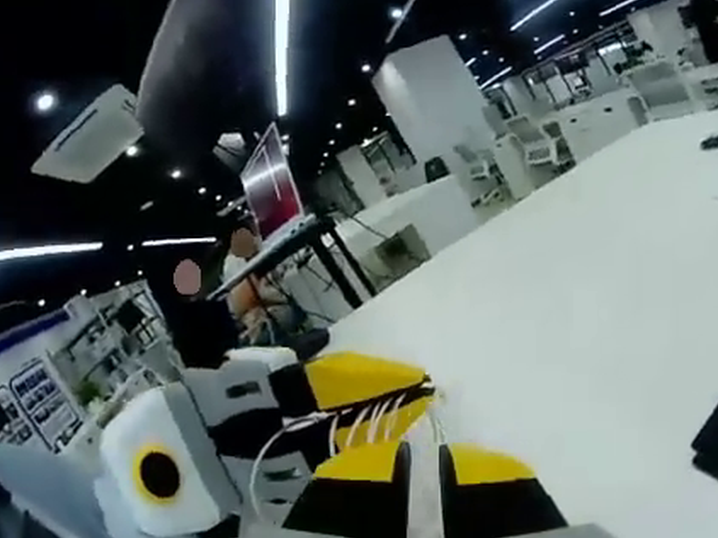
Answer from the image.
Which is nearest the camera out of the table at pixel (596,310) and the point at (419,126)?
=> The table at pixel (596,310), by the look of it.
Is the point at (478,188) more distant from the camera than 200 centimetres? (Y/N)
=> Y.
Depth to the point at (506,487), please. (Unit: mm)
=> About 76 millimetres from the camera.
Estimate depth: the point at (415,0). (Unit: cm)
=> Around 328.9 centimetres.
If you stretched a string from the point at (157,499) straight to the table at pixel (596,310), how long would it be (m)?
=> It comes to 0.318 metres.
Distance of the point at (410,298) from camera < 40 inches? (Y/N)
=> Y.
